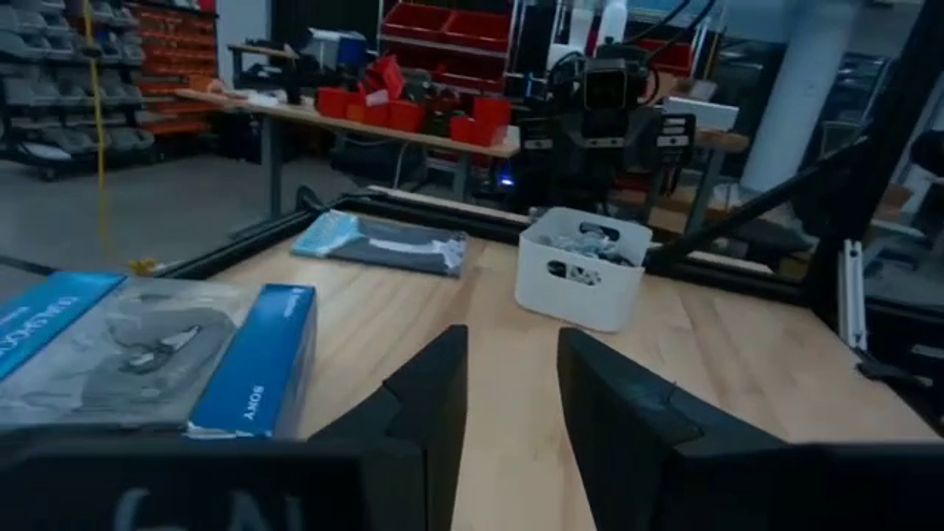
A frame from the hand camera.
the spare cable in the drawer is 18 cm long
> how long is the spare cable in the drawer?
the spare cable is 18 cm long.
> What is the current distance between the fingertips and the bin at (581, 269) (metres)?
The distance separating the bin at (581, 269) from the fingertips is 0.407 metres.
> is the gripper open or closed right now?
it's open, with a gap between the two fingers.
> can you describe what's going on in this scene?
a black gripper is reaching over a light wooden table in what looks like a workshop or lab. there are a few items on the table, including some packaging and a white container with stuff in it. behind it there's another workbench with red bins, plus shelves full of more bins.
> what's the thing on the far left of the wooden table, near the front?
a blue sony package with a clear plastic middle
